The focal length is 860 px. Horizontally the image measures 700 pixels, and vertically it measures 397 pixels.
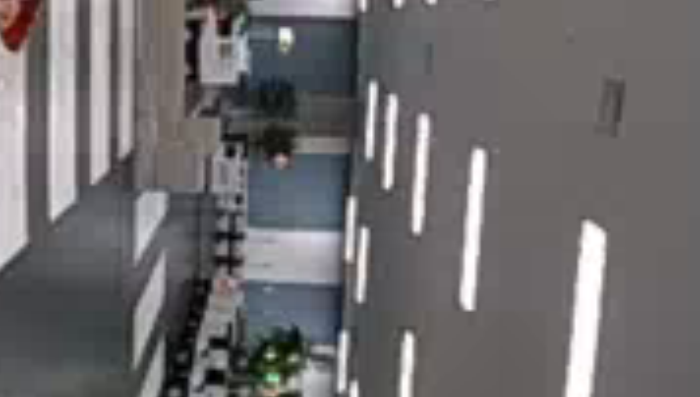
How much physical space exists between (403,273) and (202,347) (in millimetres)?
2521

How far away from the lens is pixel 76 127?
4.517 meters

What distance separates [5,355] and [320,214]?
9.677m

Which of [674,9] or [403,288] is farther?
[403,288]

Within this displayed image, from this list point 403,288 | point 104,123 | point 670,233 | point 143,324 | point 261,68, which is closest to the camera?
point 670,233

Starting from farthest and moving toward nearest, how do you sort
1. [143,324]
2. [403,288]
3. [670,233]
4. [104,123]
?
[403,288], [143,324], [104,123], [670,233]

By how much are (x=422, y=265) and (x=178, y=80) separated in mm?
3064

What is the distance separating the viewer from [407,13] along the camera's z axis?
10200 mm

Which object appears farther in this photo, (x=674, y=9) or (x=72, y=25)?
(x=72, y=25)

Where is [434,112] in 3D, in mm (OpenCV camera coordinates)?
(777, -853, 8536)

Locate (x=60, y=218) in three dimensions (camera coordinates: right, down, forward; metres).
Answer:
(-1.513, 0.107, 4.299)

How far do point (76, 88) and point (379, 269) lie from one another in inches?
284.63

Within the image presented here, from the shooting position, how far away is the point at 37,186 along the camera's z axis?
380.2 cm

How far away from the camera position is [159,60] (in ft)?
22.822

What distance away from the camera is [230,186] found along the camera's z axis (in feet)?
40.299

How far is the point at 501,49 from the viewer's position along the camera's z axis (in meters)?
6.235

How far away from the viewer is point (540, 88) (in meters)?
5.376

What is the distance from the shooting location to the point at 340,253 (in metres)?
13.137

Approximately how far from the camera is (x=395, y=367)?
9858 millimetres

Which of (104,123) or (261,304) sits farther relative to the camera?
(261,304)

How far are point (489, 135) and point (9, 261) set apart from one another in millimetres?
3943

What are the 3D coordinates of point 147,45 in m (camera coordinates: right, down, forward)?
(-1.674, -1.266, 6.822)

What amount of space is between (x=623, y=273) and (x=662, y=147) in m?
0.647
